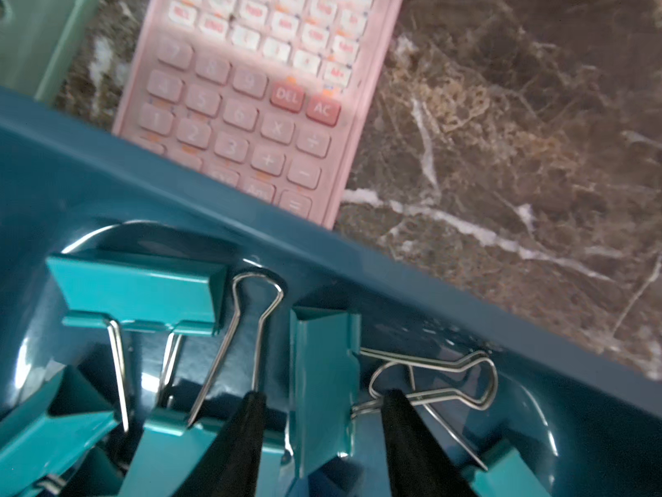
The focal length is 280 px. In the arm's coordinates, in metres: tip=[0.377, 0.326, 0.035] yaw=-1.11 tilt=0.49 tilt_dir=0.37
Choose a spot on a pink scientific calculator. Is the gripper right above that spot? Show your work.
Pink scientific calculator: pixel (249, 90)
Spot straight below the gripper: (321, 408)
Offset right in the picture ≈ -0.026 m
Offset up in the picture ≈ 0.100 m
Picture right, in the arm's axes = (cos(yaw), sin(yaw)) = (cos(-1.11), sin(-1.11)) = (0.445, -0.896)
Picture up, in the arm's axes = (-sin(yaw), cos(yaw)) = (0.896, 0.445)
Move = offset right × picture right + offset up × picture up = -0.026 × (0.445, -0.896) + 0.100 × (0.896, 0.445) = (0.078, 0.068) m
New position = tip + move = (0.377, 0.326) + (0.078, 0.068) = (0.455, 0.394) m
Length of the move = √(0.078² + 0.068²) = 0.103 m
Lined up (within 0.02 m)? 0.103 ≥ 0.02, so no
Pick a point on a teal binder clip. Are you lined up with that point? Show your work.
Teal binder clip: pixel (53, 427)
Spot straight below the gripper: (321, 408)
Offset right in the picture ≈ -0.089 m
Offset up in the picture ≈ -0.005 m
Picture right, in the arm's axes = (cos(yaw), sin(yaw)) = (cos(-1.11), sin(-1.11)) = (0.445, -0.896)
Picture up, in the arm's axes = (-sin(yaw), cos(yaw)) = (0.896, 0.445)
Move = offset right × picture right + offset up × picture up = -0.089 × (0.445, -0.896) + (-0.005) × (0.896, 0.445) = (-0.044, 0.078) m
New position = tip + move = (0.377, 0.326) + (-0.044, 0.078) = (0.333, 0.404) m
Length of the move = √((-0.044)² + 0.078²) = 0.090 m
Lined up (within 0.02 m)? 0.090 ≥ 0.02, so no
